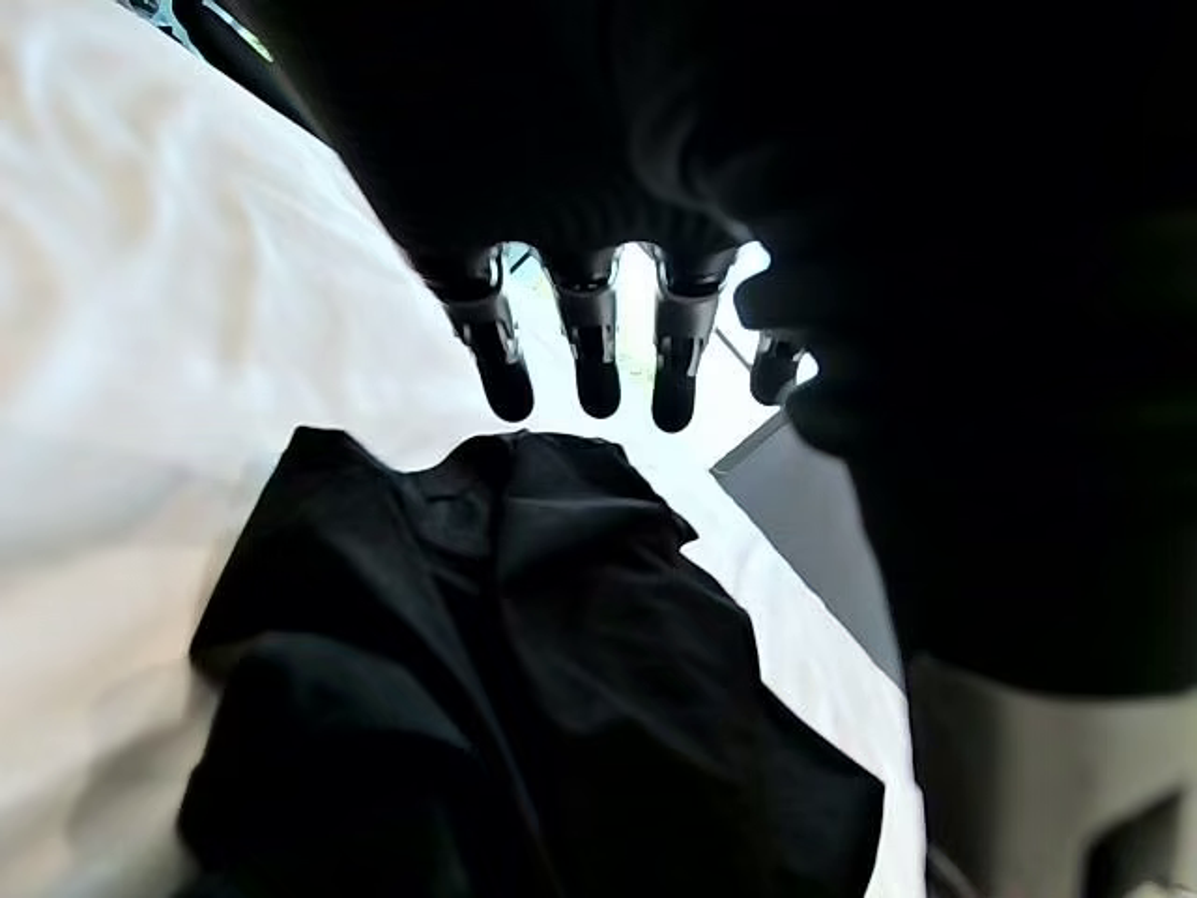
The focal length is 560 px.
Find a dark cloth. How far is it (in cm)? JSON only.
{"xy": [547, 683], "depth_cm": 16.8}
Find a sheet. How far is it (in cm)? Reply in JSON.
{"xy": [210, 294], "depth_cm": 25.7}
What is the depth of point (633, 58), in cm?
5.9
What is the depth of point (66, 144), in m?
0.255
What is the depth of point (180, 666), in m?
0.144
